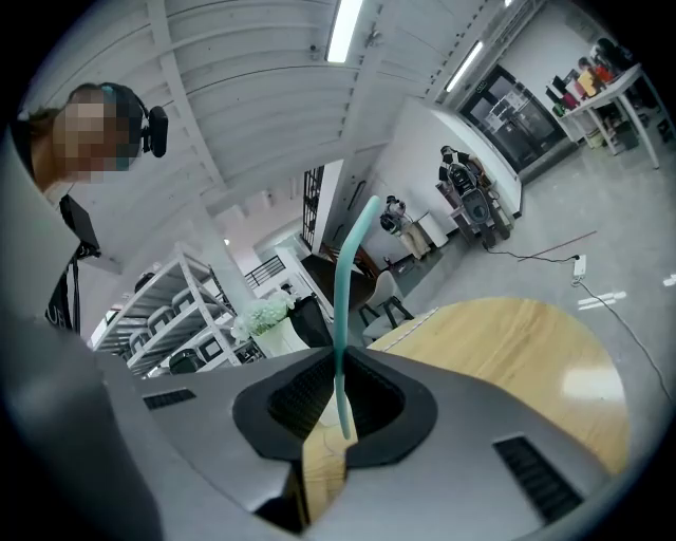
I want to know how far the point at (306, 162) is from the point at (232, 286). Answer in feet. Format: JSON
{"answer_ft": 6.6}

Compare the depth of the point at (407, 191) and the point at (360, 278). Which is farther? Format: JSON
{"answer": "point at (360, 278)"}

Find the depth of the straw. Answer in feet. Format: JSON
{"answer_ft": 0.3}

